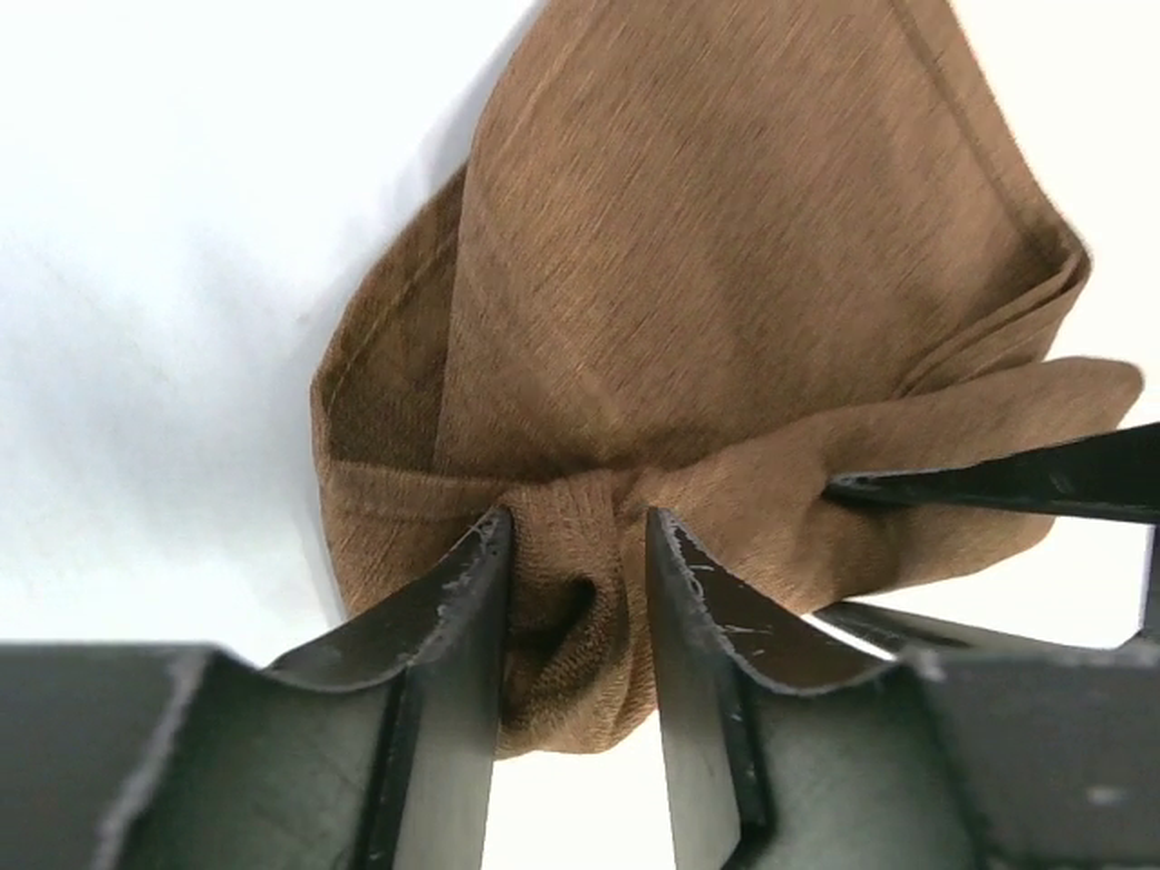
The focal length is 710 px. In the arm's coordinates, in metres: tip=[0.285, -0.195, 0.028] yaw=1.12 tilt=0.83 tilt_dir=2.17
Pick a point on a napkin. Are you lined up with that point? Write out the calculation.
Napkin: pixel (725, 254)
Going straight down, the gripper lands at: (572, 511)
Error right in the picture ≈ 0.045 m
Error up in the picture ≈ 0.055 m
Picture right, in the arm's axes = (cos(yaw), sin(yaw)) = (cos(1.12), sin(1.12)) = (0.436, 0.900)
Picture up, in the arm's axes = (-sin(yaw), cos(yaw)) = (-0.900, 0.436)
Move = error right × picture right + error up × picture up = 0.045 × (0.436, 0.900) + 0.055 × (-0.900, 0.436) = (-0.030, 0.064) m
New position = tip + move = (0.285, -0.195) + (-0.030, 0.064) = (0.255, -0.131) m
Length of the move = √((-0.030)² + 0.064²) = 0.071 m
Lined up (within 0.02 m)? 0.071 ≥ 0.02, so no
